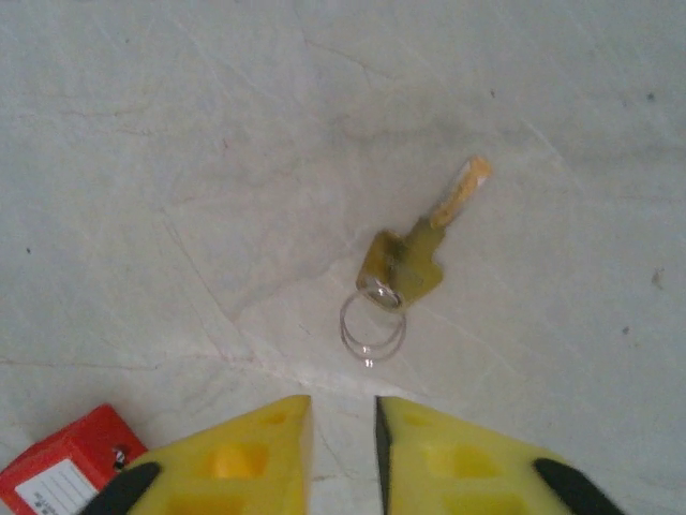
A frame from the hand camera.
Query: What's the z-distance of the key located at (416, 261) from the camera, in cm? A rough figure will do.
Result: The depth is 13 cm.
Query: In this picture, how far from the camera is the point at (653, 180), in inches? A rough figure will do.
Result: Depth: 5 in.
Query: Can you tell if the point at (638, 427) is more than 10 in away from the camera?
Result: No.
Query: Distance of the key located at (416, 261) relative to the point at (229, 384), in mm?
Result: Around 80 mm, point to point.
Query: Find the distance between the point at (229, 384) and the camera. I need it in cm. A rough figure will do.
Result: Around 15 cm.
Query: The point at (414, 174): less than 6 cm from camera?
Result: No.
